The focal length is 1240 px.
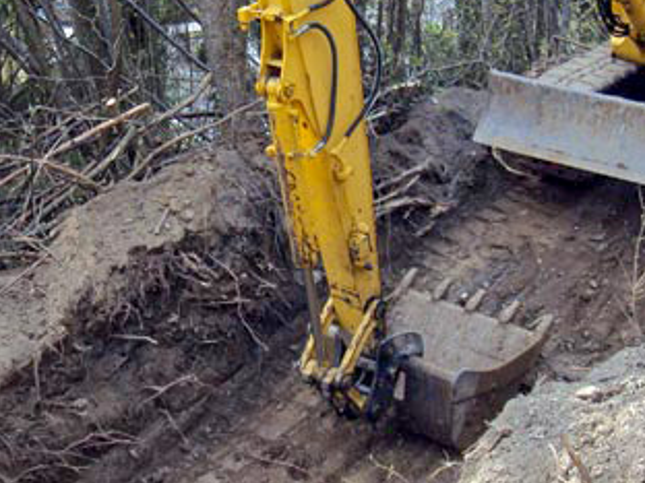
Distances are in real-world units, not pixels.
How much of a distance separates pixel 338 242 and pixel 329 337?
0.52 meters

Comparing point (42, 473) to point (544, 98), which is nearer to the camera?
point (42, 473)

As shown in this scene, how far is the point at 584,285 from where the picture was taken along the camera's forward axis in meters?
7.82

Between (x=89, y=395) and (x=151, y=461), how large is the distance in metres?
0.50

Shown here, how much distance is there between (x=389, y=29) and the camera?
1008 centimetres

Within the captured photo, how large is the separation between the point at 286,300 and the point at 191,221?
819mm

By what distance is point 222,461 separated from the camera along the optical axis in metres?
6.75

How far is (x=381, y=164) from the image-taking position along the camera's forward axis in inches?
325

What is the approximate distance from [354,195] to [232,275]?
1450mm

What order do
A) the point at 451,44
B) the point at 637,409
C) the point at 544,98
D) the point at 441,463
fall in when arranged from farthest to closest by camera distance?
the point at 451,44, the point at 544,98, the point at 441,463, the point at 637,409

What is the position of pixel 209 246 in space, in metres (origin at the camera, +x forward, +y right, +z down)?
(7.14, -0.65, 0.03)

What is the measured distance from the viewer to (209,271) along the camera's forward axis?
7064mm

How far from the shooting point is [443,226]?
8.24 m

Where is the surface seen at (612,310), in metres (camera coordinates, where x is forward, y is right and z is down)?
(7.62, 1.76, 0.42)

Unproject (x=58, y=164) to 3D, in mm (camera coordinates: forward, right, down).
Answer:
(7519, -1606, -472)

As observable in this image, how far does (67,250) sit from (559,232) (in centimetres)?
327

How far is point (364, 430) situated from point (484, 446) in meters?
1.01

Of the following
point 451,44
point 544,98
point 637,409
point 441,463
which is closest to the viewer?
point 637,409

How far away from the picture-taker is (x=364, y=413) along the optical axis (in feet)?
20.9

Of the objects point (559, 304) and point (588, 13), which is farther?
point (588, 13)

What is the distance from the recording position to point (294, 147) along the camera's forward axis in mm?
5695

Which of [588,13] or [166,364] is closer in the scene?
[166,364]

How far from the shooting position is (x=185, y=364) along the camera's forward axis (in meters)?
7.02
